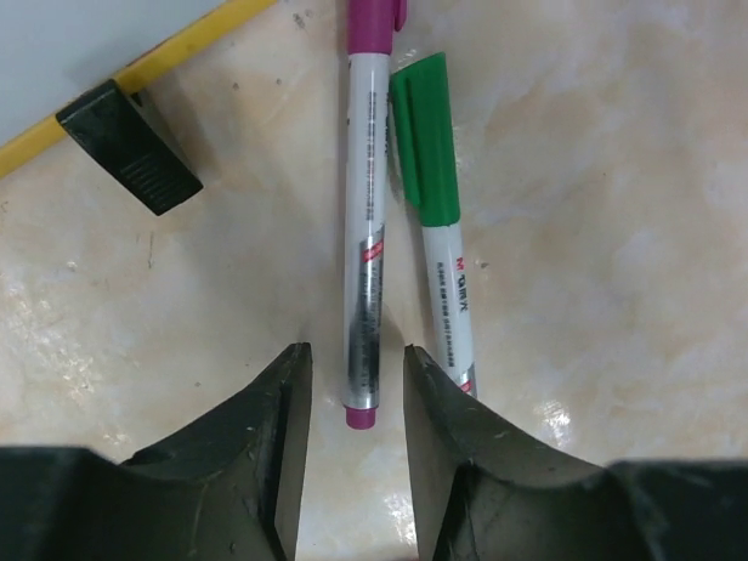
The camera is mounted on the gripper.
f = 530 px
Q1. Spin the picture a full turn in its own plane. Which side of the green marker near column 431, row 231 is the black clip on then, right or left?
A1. left

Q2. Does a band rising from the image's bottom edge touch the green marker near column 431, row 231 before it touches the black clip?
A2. yes

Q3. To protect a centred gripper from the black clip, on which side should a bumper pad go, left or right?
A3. left

